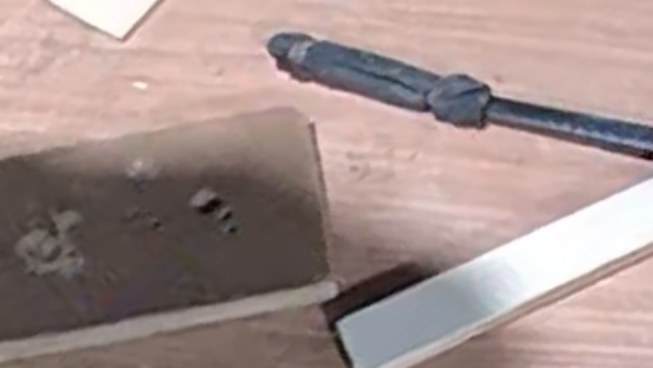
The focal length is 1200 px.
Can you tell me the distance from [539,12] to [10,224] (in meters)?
0.275

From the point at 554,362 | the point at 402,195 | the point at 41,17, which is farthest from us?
the point at 41,17

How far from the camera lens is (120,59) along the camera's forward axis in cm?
60.2

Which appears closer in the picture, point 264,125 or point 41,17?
point 264,125

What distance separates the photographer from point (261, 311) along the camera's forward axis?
516 millimetres

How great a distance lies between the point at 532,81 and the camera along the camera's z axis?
0.570 m

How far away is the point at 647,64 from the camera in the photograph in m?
0.578

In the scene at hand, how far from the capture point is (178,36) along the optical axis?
60.6cm

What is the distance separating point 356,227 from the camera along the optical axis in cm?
54.2

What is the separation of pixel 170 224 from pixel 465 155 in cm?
14.0

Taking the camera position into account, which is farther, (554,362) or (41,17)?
(41,17)

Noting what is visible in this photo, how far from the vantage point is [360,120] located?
571 millimetres

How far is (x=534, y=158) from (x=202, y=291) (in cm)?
16.4

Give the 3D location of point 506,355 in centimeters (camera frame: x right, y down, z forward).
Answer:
(7.5, 7.2, 50.2)

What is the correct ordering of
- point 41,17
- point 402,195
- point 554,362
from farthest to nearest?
point 41,17, point 402,195, point 554,362

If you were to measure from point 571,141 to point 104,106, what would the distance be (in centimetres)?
22.4

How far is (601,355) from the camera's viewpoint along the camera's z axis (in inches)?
19.69

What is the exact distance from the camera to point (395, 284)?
20.64 inches

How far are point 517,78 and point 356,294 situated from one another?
137 millimetres

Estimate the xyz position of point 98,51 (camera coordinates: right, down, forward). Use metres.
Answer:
(-0.115, -0.067, 0.606)

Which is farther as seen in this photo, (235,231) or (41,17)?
(41,17)

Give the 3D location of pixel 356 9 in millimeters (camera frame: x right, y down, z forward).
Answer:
(15, -89, 608)

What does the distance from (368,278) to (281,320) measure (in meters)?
0.042
